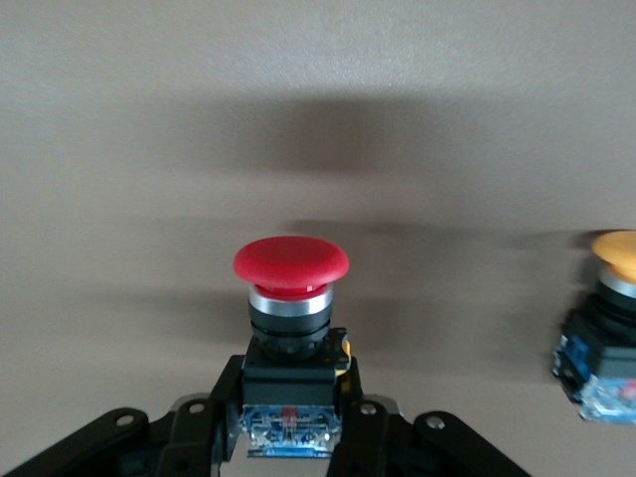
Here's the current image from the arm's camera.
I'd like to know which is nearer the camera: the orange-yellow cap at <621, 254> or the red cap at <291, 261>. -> red cap
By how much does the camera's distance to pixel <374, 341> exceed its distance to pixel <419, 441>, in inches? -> 3.4
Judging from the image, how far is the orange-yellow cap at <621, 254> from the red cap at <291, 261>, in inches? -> 5.0
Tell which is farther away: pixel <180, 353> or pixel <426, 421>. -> pixel <180, 353>
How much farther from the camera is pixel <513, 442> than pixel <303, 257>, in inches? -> 3.2
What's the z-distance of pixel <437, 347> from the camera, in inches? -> 7.5
